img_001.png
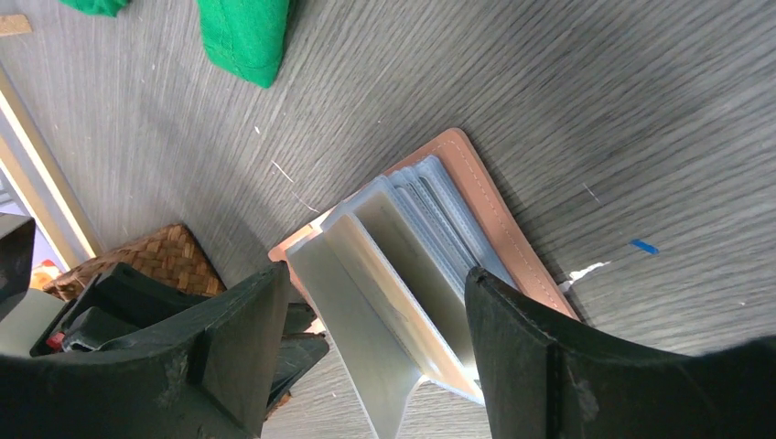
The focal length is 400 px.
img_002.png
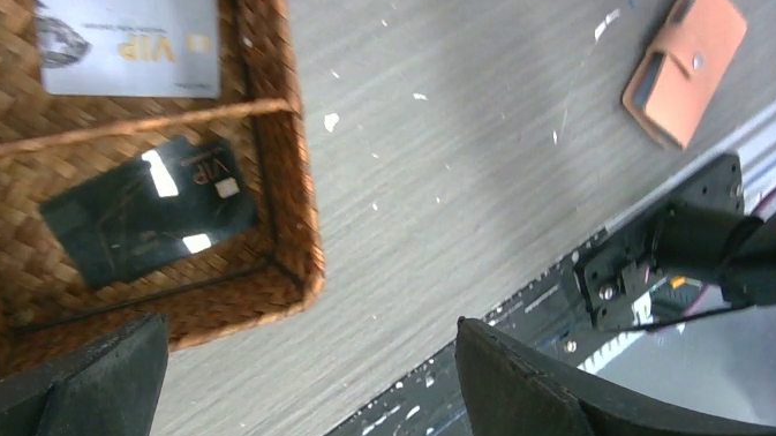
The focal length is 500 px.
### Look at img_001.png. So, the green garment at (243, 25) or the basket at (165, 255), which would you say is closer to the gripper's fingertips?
green garment

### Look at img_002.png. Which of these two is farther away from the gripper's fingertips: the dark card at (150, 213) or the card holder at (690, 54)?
card holder

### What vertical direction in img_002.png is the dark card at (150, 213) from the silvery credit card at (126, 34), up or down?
down

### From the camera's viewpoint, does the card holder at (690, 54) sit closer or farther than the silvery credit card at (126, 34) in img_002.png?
farther

